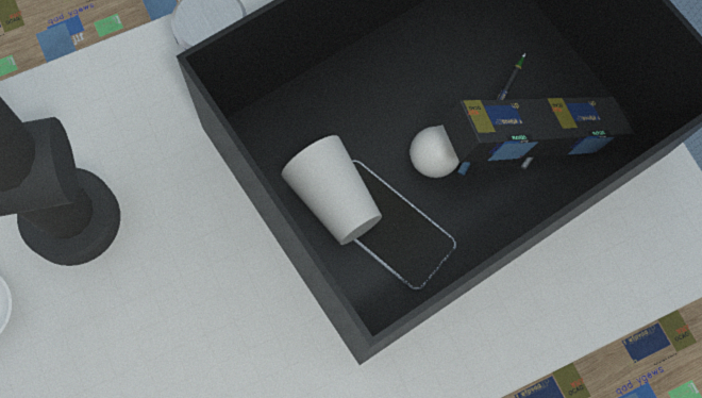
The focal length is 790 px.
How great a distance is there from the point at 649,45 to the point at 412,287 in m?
0.330

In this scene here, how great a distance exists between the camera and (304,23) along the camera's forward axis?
30.14 inches

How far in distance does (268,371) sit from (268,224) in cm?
14.5

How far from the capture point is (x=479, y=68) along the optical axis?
876 mm

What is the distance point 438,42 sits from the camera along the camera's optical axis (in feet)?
2.897

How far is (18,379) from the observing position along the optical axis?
2.503 feet

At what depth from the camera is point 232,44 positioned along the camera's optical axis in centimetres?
71.3

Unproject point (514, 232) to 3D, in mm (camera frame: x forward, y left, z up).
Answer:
(824, -169, -35)

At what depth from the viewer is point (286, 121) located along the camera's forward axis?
0.848m

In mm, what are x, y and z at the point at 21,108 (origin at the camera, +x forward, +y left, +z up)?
(843, 356, 98)

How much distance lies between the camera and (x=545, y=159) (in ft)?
2.783

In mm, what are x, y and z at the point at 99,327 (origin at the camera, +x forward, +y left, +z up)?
(780, 250, -127)

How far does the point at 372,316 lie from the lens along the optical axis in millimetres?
792

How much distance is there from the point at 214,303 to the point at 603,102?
45.0cm

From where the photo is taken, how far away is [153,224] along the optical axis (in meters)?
0.813
